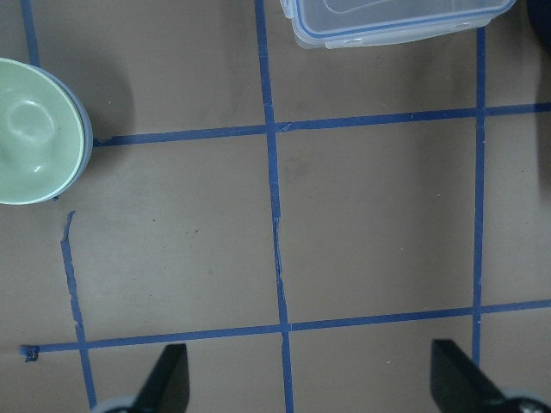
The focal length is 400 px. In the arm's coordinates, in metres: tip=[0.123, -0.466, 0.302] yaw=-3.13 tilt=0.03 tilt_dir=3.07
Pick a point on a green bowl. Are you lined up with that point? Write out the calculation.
Green bowl: at (40, 122)
Going straight down, the gripper lands at: (280, 226)
Offset right in the image ≈ -0.254 m
Offset up in the image ≈ 0.124 m
Image right, in the arm's axes = (cos(yaw), sin(yaw)) = (cos(-3.13), sin(-3.13)) = (-1.000, -0.012)
Image up, in the arm's axes = (-sin(yaw), cos(yaw)) = (0.012, -1.000)
Move = offset right × image right + offset up × image up = -0.254 × (-1.000, -0.012) + 0.124 × (0.012, -1.000) = (0.255, -0.121) m
New position = tip + move = (0.123, -0.466) + (0.255, -0.121) = (0.378, -0.587) m
Length of the move = √(0.255² + (-0.121)²) = 0.282 m
Lined up (within 0.02 m)? 0.282 ≥ 0.02, so no
